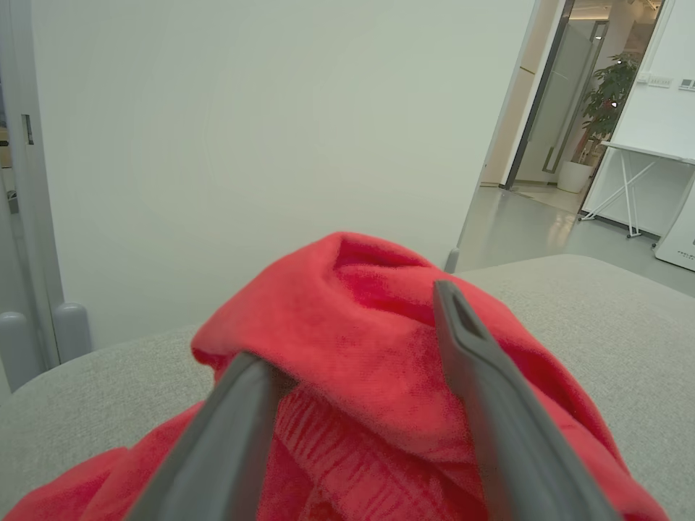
Tell me the distance from the viewpoint to the surface at (208, 67). Reply in plain English. Answer: The distance from the camera to the surface at (208, 67) comes out to 499 mm.
The surface at (127, 315) from the surface at (208, 67), distance? Reply in plain English. Answer: The straight-line distance between the surface at (127, 315) and the surface at (208, 67) is 403 mm.
Tell me if the surface at (577, 333) is farther away than the surface at (554, 66). Answer: no
Which is nearest the camera out of the surface at (690, 134) and the surface at (305, 267)? Reply in plain English. Answer: Comparing the surface at (690, 134) and the surface at (305, 267), the smaller distance from the camera belongs to the surface at (305, 267).
Which is more close to camera, the surface at (618, 403) or the surface at (127, 315)? Reply in plain English. Answer: Checking the surface at (618, 403) against the surface at (127, 315), the one with less depth is the surface at (618, 403).
